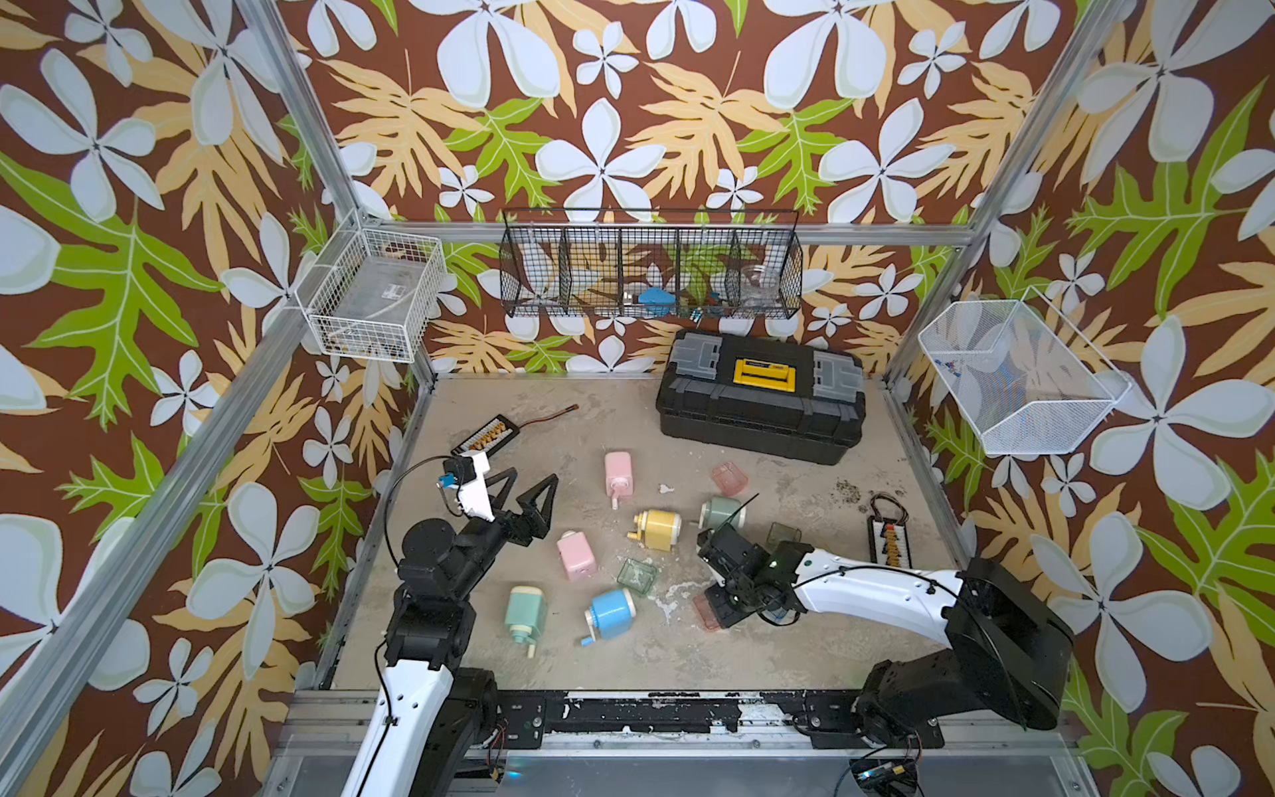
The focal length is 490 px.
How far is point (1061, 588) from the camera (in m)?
0.762
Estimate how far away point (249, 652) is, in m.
0.682
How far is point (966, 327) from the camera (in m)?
1.002
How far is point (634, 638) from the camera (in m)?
0.837
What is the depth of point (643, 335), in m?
1.175
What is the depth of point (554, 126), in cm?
81.2
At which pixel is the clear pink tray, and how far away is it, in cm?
(730, 481), 103.5 cm
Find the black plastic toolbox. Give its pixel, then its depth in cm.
(786, 398), 95.4 cm
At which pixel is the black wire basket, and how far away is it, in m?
(685, 265), 0.992 m
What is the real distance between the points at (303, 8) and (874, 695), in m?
1.249
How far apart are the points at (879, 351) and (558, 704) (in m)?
1.059
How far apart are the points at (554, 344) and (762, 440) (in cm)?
55.4
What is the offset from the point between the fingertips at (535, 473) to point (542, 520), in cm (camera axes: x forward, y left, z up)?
-6.6, -2.2, -5.7
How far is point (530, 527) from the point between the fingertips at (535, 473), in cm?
9.3
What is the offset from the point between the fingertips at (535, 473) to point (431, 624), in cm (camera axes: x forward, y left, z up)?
-16.7, 8.4, -15.5
